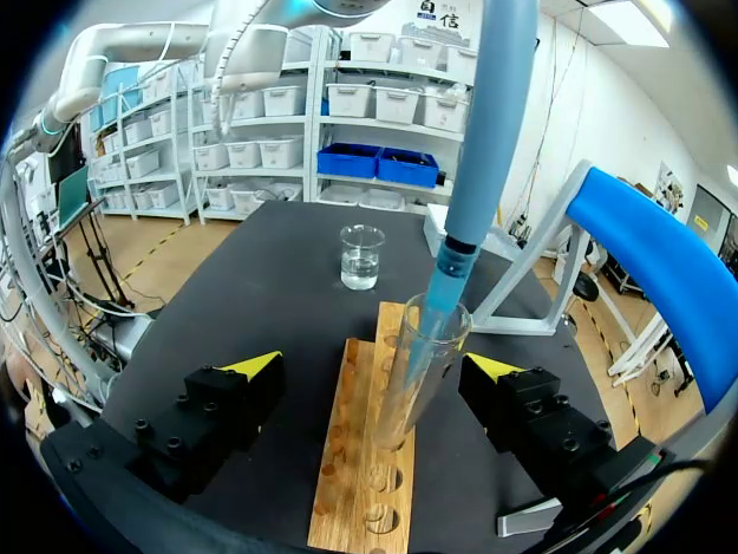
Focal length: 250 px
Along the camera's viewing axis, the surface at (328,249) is 19 inches out.
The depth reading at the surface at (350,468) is 7 inches.
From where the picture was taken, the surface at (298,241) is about 19 inches away.
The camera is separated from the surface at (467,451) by 8 inches.
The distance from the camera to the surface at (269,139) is 71 inches.
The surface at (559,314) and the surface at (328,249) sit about 17 inches from each other.
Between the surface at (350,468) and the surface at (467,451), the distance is 5 inches.
